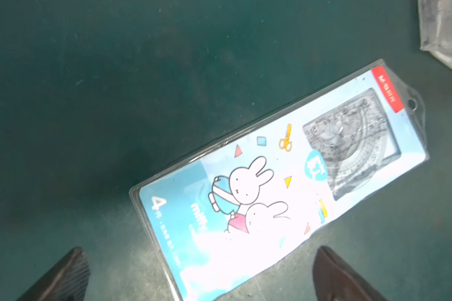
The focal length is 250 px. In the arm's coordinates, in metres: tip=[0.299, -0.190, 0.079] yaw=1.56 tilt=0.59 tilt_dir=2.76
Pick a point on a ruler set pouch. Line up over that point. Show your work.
Ruler set pouch: at (243, 200)
Going straight down, the gripper lands at: (173, 216)
Offset right in the image: about 0.048 m
Offset up in the image: about 0.007 m
Image right, in the arm's axes = (cos(yaw), sin(yaw)) = (cos(1.56), sin(1.56)) = (0.011, 1.000)
Image up, in the arm's axes = (-sin(yaw), cos(yaw)) = (-1.000, 0.011)
Move = offset right * image right + offset up * image up = 0.048 * (0.011, 1.000) + 0.007 * (-1.000, 0.011) = (-0.006, 0.048) m
Goal = tip + move = (0.299, -0.190) + (-0.006, 0.048) = (0.293, -0.142) m
Length of the move = sqrt((-0.006)^2 + 0.048^2) = 0.048 m
Lined up already (within 0.02 m)? 0.048 >= 0.02, so no
